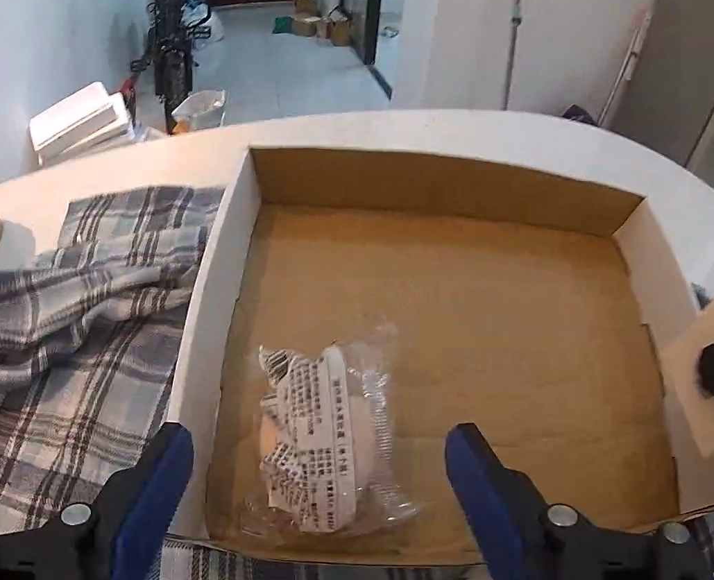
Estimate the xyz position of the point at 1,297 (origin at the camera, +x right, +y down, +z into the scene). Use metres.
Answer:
(-0.183, 0.001, 0.164)

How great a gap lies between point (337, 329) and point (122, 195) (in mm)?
178

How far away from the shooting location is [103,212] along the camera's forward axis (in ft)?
0.782

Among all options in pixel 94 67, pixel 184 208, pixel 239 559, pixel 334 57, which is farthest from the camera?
pixel 334 57

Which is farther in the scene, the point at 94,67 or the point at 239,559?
the point at 94,67

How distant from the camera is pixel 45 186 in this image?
262 mm

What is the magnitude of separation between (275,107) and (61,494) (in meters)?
1.970

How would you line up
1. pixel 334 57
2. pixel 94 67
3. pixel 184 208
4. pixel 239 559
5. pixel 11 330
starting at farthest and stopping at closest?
pixel 334 57
pixel 94 67
pixel 184 208
pixel 11 330
pixel 239 559

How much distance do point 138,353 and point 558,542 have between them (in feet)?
0.605

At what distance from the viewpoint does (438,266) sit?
0.218 metres

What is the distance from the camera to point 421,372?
7.21 inches

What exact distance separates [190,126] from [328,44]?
1590 mm

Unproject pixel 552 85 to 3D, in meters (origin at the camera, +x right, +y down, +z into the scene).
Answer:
(0.755, -0.780, 1.369)

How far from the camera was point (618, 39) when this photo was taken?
123.7 cm

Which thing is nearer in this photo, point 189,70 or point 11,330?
point 11,330

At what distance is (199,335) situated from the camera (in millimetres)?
146

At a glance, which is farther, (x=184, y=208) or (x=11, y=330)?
(x=184, y=208)

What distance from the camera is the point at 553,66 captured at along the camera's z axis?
1.305m

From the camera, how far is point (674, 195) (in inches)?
13.90

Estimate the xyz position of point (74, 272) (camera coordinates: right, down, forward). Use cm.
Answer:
(-14.6, -1.1, 18.7)

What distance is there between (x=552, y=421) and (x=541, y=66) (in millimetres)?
1544

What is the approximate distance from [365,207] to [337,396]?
0.140 meters

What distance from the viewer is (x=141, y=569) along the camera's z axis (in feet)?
0.203
